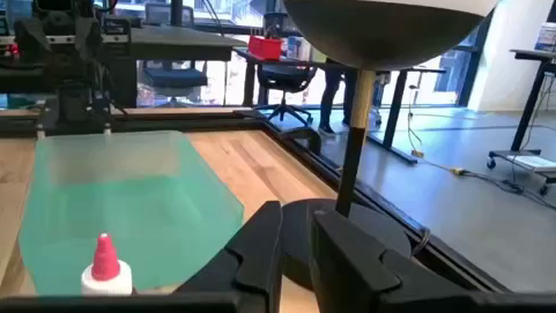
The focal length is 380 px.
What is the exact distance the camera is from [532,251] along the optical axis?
2.154 metres

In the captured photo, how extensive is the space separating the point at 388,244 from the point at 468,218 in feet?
7.612

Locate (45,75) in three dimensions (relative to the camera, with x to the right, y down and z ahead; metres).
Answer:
(-0.386, -0.134, 0.601)

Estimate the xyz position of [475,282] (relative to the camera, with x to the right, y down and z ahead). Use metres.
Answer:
(0.195, 0.125, 0.381)

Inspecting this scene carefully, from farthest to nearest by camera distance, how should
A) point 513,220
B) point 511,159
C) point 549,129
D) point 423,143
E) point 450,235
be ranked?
point 549,129 > point 423,143 > point 511,159 > point 513,220 > point 450,235

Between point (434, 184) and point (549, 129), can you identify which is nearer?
point (434, 184)

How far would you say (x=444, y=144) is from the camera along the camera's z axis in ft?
12.129

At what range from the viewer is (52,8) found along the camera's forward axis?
1.561ft

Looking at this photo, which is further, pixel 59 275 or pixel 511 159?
pixel 511 159

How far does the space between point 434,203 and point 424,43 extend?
97.87 inches

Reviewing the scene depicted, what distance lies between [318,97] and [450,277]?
3557mm

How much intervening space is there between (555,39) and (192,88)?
9.932 feet

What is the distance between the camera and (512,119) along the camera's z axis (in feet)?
16.023

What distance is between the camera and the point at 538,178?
3182mm

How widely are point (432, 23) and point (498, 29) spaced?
16.531ft

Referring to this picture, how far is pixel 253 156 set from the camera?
0.665 metres

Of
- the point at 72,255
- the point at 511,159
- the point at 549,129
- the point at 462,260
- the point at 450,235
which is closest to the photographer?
the point at 72,255

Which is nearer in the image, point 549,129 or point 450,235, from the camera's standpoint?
point 450,235

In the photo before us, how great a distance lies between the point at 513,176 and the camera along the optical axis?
124.29 inches

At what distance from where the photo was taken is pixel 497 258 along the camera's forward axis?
6.726 feet

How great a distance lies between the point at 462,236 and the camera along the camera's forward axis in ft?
7.296

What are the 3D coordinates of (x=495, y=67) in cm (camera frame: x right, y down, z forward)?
(261.5, -107.6, 461.3)

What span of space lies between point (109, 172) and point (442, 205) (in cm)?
248.0
